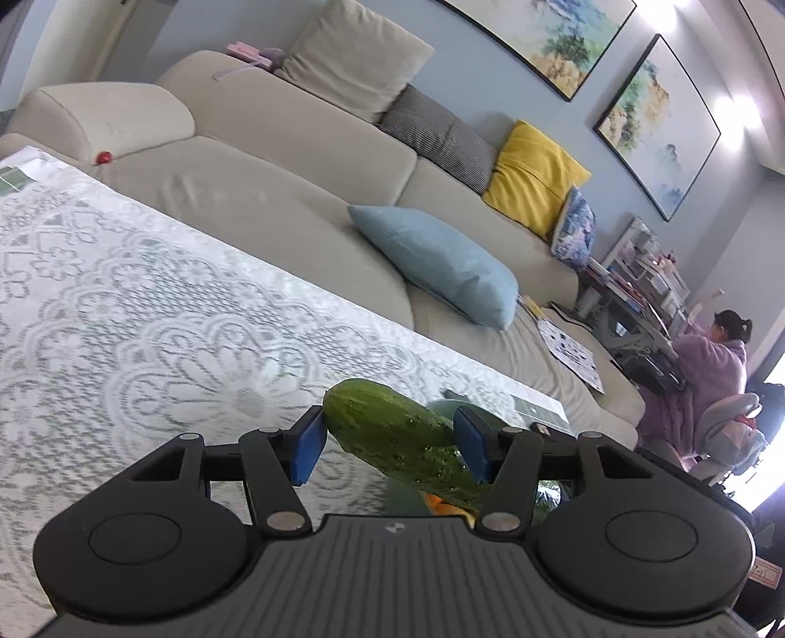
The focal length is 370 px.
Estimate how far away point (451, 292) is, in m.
0.810
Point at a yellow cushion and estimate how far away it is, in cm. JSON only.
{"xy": [533, 178], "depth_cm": 134.0}
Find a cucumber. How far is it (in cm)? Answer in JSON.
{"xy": [377, 424], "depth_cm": 14.5}
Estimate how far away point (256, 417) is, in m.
0.301
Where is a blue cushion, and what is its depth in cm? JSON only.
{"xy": [434, 255], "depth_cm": 80.3}
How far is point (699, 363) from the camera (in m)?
1.110
